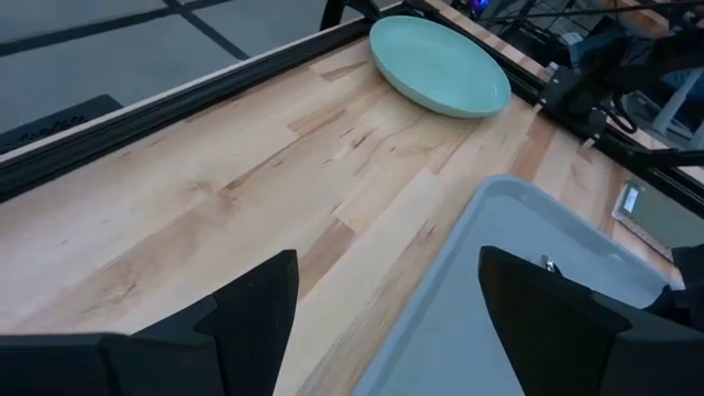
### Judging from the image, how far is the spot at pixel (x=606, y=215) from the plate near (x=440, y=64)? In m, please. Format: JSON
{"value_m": 0.36}

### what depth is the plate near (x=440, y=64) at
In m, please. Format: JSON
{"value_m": 0.64}

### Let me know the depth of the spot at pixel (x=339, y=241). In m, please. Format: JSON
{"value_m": 0.36}

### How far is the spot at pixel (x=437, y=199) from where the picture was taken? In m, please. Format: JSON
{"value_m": 0.43}

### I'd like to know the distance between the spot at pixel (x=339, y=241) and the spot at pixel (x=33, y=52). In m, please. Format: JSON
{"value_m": 1.91}

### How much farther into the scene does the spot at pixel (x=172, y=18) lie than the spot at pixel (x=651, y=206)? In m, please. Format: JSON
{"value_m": 1.38}

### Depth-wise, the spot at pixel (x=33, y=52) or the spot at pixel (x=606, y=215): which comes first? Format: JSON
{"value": "spot at pixel (x=606, y=215)"}

